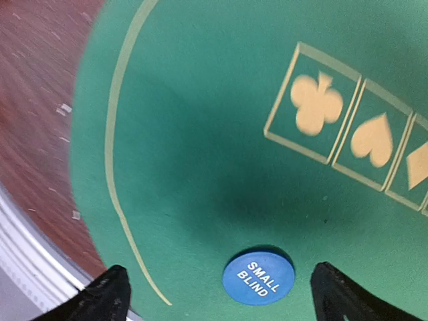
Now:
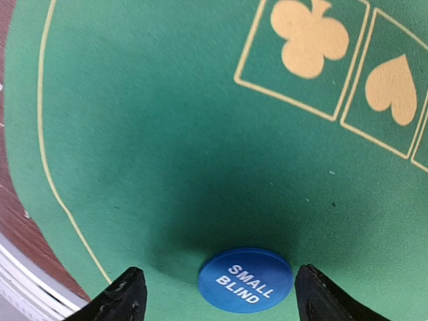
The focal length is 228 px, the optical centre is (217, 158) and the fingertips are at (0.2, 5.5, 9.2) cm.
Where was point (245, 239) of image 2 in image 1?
[261, 243]
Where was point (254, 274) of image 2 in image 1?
[266, 271]
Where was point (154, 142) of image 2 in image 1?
[204, 170]
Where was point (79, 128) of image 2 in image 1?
[144, 152]
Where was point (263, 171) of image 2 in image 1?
[277, 195]
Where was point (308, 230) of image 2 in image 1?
[307, 239]
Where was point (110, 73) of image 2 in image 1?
[174, 116]
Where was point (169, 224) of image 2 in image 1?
[208, 229]
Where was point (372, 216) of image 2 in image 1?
[354, 232]
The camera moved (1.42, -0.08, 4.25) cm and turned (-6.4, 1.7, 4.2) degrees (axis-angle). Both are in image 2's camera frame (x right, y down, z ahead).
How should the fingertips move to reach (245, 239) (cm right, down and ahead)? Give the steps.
Same point in image 1: (261, 243)
Lens distortion: small
Without the rotation = (261, 243) rotated by (6.4, -1.7, -4.2) degrees = (258, 212)
Shift in y = 212 - 239 = -27 px
Pixels from centre = 212 - 158 = 54 px
Depth = (focal length · move down - pixels from centre · move ahead) / shift = (228 · (-0.08) - 54 · 4.25) / (-27) = (-18.24 - 229.5) / (-27) = -247.74 / (-27) = 9.2 cm
Right of the camera ≈ 1.2 cm
Down from the camera ≈ 3.4 cm
Offset = (right, down, depth) - fingertips = (1.2, 3.4, 9.2) - (0.2, 5.5, 9.2) = (1.0, -2.1, 0.0) cm
Between the fingers? no
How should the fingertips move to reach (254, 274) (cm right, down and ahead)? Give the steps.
Same point in image 1: (266, 271)
Lens distortion: large, but it has little effect on this depth
Without the rotation = (266, 271) rotated by (6.4, -1.7, -4.2) degrees = (264, 237)
Shift in y = 237 - 274 = -37 px
Pixels from centre = 237 - 158 = 79 px
Depth = (focal length · move down - pixels from centre · move ahead) / shift = (228 · (-0.08) - 79 · 4.25) / (-37) = (-18.24 - 335.75) / (-37) = -353.99 / (-37) = 9.6 cm
Right of the camera ≈ 1.8 cm
Down from the camera ≈ 5.4 cm
Offset = (right, down, depth) - fingertips = (1.8, 5.4, 9.6) - (0.2, 5.5, 9.2) = (1.6, -0.1, 0.4) cm
Between the fingers? yes
